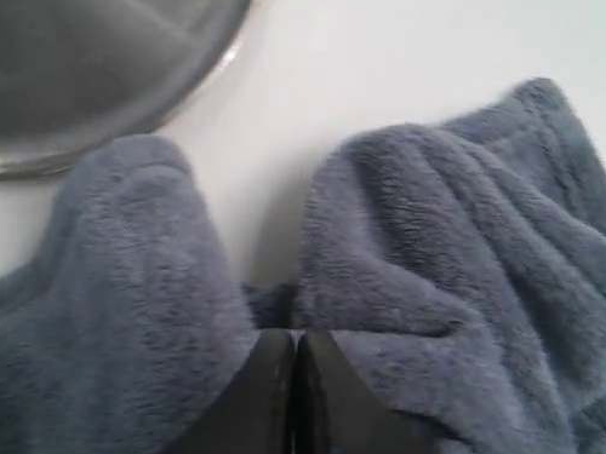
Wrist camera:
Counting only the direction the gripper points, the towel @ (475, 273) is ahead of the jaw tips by 9 centimeters.
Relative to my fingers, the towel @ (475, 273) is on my right.
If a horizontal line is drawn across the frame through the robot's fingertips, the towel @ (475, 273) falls above it.
